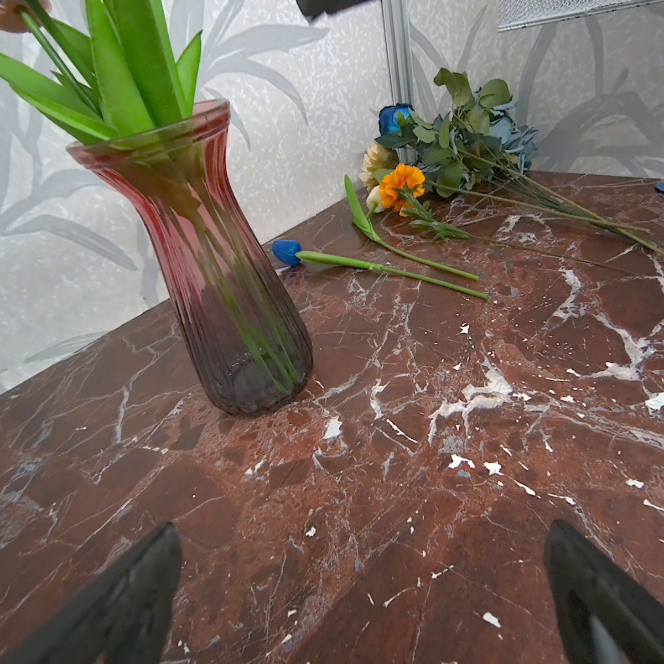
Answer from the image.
gripper translation to the vase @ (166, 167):
Left: 0.11 meters; up: 0.07 meters; forward: 0.17 meters.
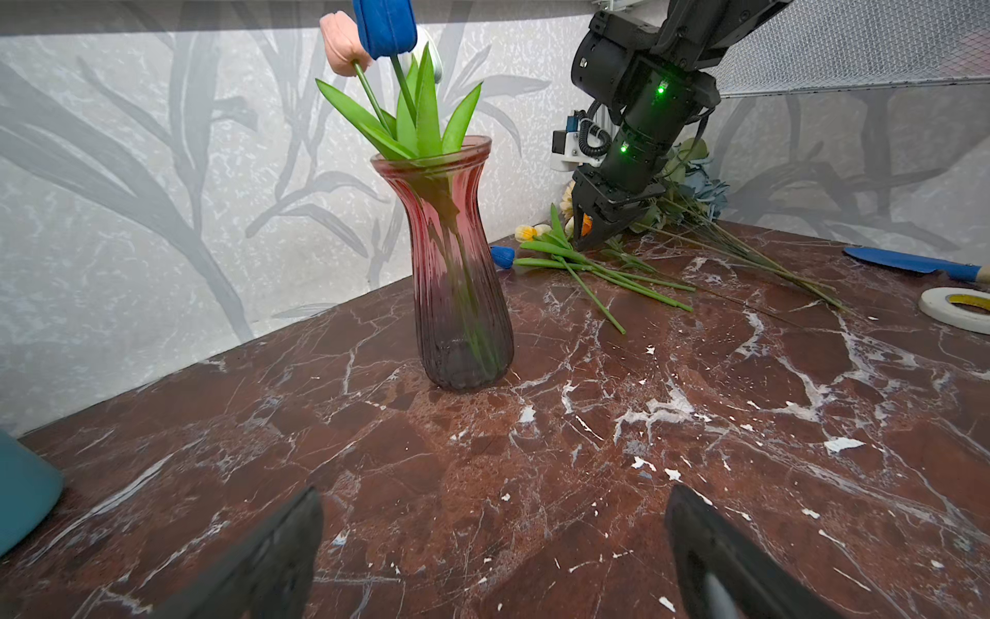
gripper translation to the pink tulip @ (342, 42):
Left: 0.11 meters; up: 0.14 meters; forward: 0.26 meters.
